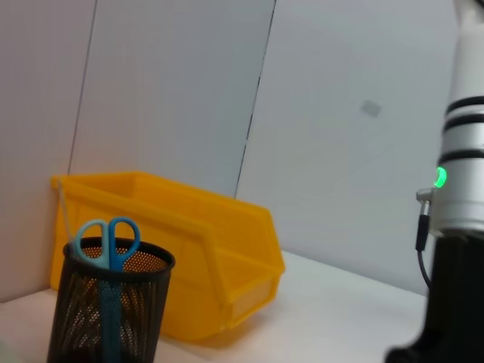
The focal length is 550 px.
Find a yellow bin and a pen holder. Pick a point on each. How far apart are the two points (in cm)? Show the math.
Yellow bin: at (184, 224), depth ~ 49.3 cm
Pen holder: at (110, 310), depth ~ 38.4 cm
Difference in the image plane ~ 5.9 cm
Depth difference = 49.3 - 38.4 = 10.9 cm
Distance = sqrt(difference in the image plane**2 + depth difference**2) = sqrt(5.9**2 + 10.9**2) = 12.4 cm
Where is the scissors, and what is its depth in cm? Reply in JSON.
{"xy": [112, 260], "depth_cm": 44.1}
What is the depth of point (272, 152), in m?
0.931
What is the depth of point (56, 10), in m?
0.506
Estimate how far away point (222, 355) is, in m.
0.511
